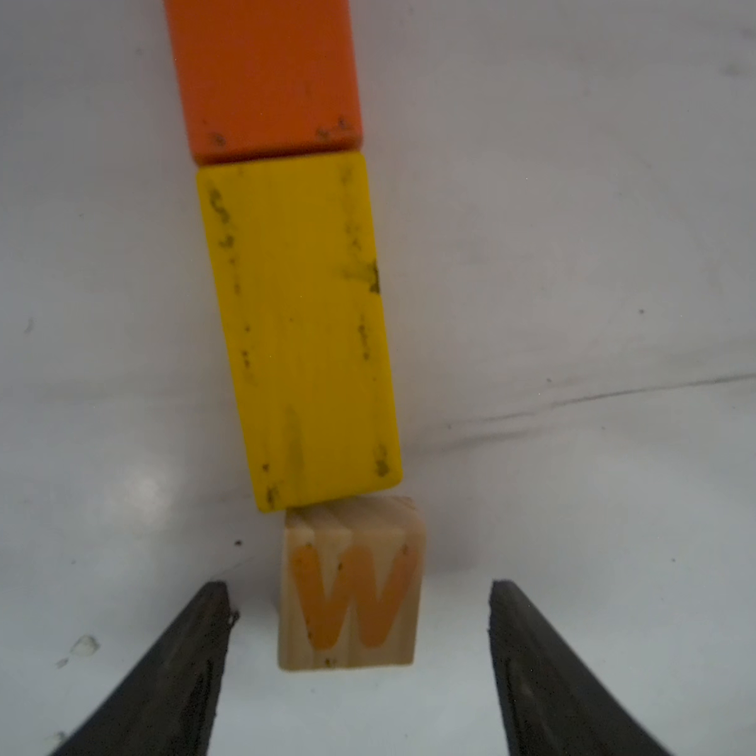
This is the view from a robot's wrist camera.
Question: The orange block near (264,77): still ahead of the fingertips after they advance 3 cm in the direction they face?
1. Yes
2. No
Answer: 2

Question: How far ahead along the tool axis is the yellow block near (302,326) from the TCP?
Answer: 0.6 cm

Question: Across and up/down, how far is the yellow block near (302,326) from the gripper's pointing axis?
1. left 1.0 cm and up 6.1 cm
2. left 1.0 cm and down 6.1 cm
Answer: 1

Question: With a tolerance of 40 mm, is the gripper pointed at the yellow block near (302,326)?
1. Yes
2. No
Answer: 2

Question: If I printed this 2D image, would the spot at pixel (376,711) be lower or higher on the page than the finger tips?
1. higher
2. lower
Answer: 2

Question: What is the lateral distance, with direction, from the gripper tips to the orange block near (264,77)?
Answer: left 1.5 cm

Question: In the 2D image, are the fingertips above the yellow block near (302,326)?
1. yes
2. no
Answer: 2

